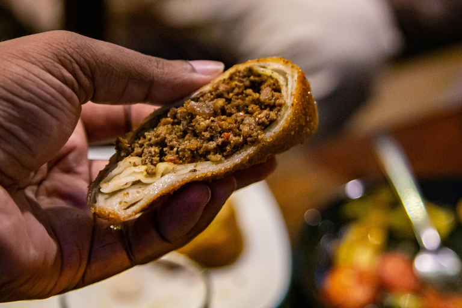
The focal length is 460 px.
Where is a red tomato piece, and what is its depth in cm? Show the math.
Location: (397, 273)
Edges: (384, 254), (411, 292)
Apparent span = √((411 − 384)² + (292 − 254)²) = 47 px
Actual span ≈ 2.6 cm
Depth = focal length × actual span / apparent span = 460 × 2.6 / 47 = 25.4 cm
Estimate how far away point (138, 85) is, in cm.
18.3
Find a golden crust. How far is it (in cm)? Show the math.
Location: (259, 151)
Edges: (93, 210), (311, 98)
Apparent span = √((311 − 93)² + (210 − 98)²) = 245 px
Actual span ≈ 9.7 cm
Depth = focal length × actual span / apparent span = 460 × 9.7 / 245 = 18.2 cm
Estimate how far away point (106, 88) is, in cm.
17.9
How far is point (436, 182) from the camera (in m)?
0.275
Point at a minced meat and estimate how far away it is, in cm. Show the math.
Location: (212, 122)
Edges: (121, 157), (280, 89)
Apparent span = √((280 − 121)² + (157 − 89)²) = 173 px
Actual span ≈ 6.9 cm
Depth = focal length × actual span / apparent span = 460 × 6.9 / 173 = 18.3 cm
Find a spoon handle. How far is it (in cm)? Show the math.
Location: (406, 190)
Edges: (381, 135), (434, 249)
Apparent span = √((434 − 381)² + (249 − 135)²) = 126 px
Actual span ≈ 7.6 cm
Depth = focal length × actual span / apparent span = 460 × 7.6 / 126 = 27.7 cm
